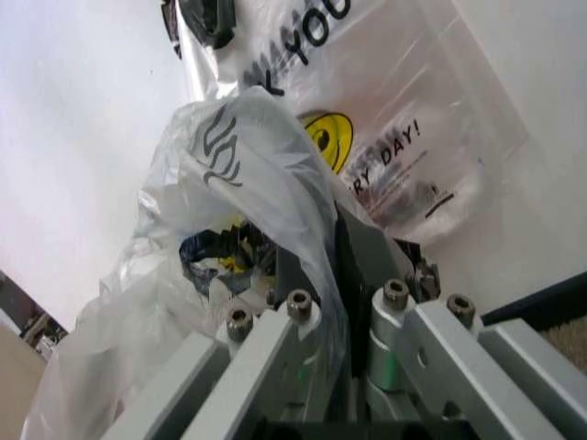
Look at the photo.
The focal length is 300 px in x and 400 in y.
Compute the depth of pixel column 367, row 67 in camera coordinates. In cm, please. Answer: About 32.0cm from the camera.
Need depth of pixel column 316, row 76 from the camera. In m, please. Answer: Around 0.339m.
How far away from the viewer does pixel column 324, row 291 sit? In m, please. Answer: Estimated at 0.098m.
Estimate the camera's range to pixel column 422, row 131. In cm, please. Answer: That's 33.6cm.
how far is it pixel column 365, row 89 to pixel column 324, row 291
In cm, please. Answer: Roughly 27.5cm.
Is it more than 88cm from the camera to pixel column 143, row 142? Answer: No
